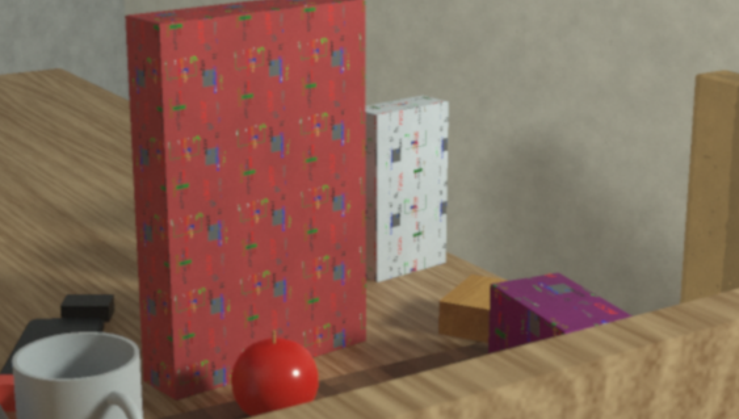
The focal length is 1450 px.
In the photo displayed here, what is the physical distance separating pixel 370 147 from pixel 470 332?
9.11 inches

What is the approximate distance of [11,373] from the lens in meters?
1.250

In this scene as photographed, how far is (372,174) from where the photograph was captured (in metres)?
1.459

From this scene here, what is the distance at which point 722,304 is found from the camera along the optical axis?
46.1 centimetres

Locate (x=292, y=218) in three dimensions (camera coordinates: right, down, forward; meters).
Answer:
(-0.066, 0.008, 1.247)

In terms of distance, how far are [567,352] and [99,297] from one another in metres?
1.027

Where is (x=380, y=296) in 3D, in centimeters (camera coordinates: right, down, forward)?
(1.1, 8.7, 145.0)

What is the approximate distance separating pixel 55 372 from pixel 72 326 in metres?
0.258

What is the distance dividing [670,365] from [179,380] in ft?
2.686

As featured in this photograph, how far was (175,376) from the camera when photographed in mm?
1207

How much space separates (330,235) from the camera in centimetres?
127.9

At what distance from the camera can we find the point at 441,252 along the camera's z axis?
1537 mm

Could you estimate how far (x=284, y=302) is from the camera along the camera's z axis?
1.263 meters

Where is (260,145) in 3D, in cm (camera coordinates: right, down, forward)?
(-9.0, -5.3, 120.8)

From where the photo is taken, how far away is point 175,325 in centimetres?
119.5

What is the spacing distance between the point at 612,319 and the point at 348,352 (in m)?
0.266

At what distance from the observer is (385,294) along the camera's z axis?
145.3 centimetres

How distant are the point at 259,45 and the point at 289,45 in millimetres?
30
